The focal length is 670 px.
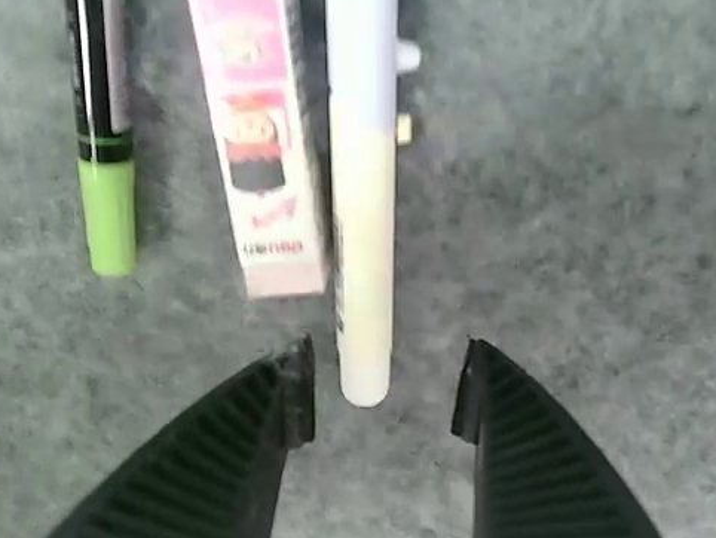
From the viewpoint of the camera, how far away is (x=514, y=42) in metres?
0.122

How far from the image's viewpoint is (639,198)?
13.3cm

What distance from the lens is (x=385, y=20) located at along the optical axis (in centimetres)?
10.6

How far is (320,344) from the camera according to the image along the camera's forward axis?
0.516 ft

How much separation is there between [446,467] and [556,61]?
0.336ft

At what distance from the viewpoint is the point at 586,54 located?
0.122 m

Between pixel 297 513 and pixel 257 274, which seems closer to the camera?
pixel 257 274

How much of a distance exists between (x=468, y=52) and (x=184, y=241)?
72 millimetres

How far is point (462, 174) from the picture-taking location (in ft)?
0.442

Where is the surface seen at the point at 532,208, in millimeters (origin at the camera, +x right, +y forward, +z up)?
(36, 137, 12)

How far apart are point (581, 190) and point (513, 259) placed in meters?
0.020

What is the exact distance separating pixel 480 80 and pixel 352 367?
6.3cm

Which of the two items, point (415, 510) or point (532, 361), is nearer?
point (532, 361)

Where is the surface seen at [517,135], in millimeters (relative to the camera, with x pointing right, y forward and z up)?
(31, 130, 26)

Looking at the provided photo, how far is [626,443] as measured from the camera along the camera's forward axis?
0.162 m

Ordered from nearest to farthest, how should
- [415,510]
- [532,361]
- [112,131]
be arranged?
[112,131], [532,361], [415,510]

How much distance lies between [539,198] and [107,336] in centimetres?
10.3

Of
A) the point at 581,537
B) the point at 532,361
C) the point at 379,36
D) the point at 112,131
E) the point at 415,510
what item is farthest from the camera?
the point at 415,510

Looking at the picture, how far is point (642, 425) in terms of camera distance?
6.28 inches

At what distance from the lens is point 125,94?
0.423 ft

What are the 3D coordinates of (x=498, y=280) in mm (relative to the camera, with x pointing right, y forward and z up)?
(31, 145, -2)

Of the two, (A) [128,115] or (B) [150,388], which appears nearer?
(A) [128,115]

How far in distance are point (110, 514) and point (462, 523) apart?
4.63 inches
